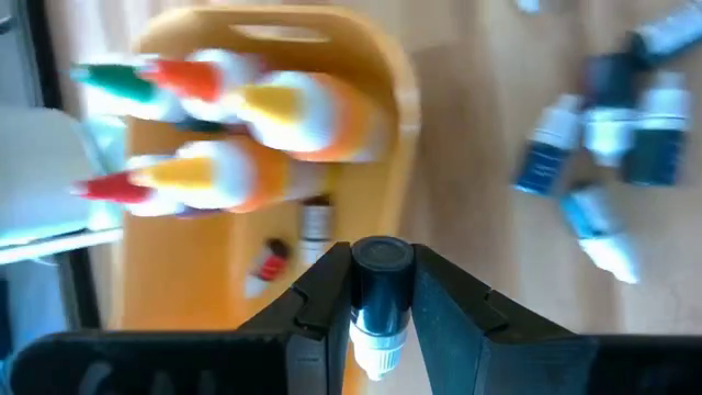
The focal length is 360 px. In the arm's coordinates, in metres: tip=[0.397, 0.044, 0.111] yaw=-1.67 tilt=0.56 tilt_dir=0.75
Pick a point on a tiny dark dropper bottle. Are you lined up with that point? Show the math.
Tiny dark dropper bottle: at (381, 288)
Going straight down, the gripper lands at: (386, 262)
Gap right in the picture ~ 0.005 m
Gap up in the picture ~ -0.003 m
Picture right, in the arm's axes = (cos(yaw), sin(yaw)) = (cos(-1.67), sin(-1.67)) = (-0.099, -0.995)
Picture up, in the arm's axes = (-sin(yaw), cos(yaw)) = (0.995, -0.099)
Move = gap right * picture right + gap up * picture up = 0.005 * (-0.099, -0.995) + (-0.003) * (0.995, -0.099) = (-0.003, -0.005) m
Goal = tip + move = (0.397, 0.044) + (-0.003, -0.005) = (0.394, 0.039) m
Length of the move = sqrt((-0.003)**2 + (-0.005)**2) = 0.006 m
Lined up (within 0.02 m)? 0.006 < 0.02, so yes
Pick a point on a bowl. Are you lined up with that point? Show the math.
Bowl: at (400, 100)
Going straight down, the gripper lands at: (386, 262)
Gap right in the picture ~ -0.003 m
Gap up in the picture ~ 0.056 m
Picture right, in the arm's axes = (cos(yaw), sin(yaw)) = (cos(-1.67), sin(-1.67)) = (-0.099, -0.995)
Picture up, in the arm's axes = (-sin(yaw), cos(yaw)) = (0.995, -0.099)
Move = gap right * picture right + gap up * picture up = -0.003 * (-0.099, -0.995) + 0.056 * (0.995, -0.099) = (0.056, -0.003) m
Goal = tip + move = (0.397, 0.044) + (0.056, -0.003) = (0.453, 0.041) m
Length of the move = sqrt(0.056**2 + (-0.003)**2) = 0.056 m
Lined up (within 0.02 m)? 0.056 >= 0.02, so no
